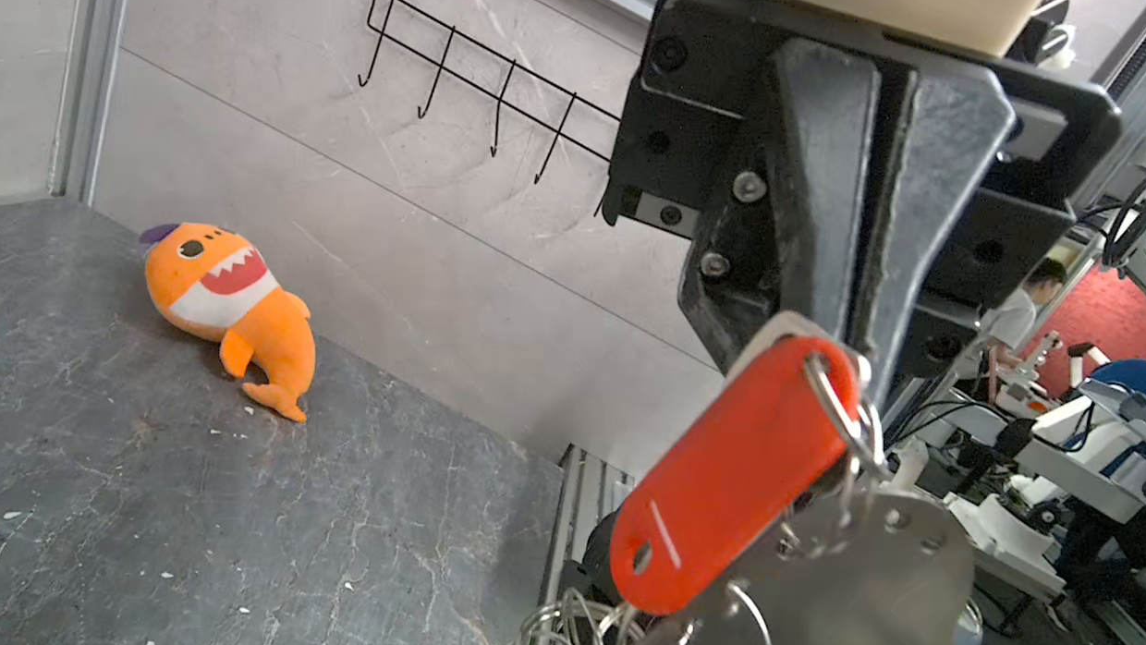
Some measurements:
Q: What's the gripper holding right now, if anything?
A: a key tag with metal rings
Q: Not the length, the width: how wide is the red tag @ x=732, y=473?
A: 0.019 metres
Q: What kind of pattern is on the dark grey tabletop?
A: light marble-like veins
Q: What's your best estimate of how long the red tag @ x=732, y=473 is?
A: 0.049 metres
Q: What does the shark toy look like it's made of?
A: It looks like soft plush fabric.
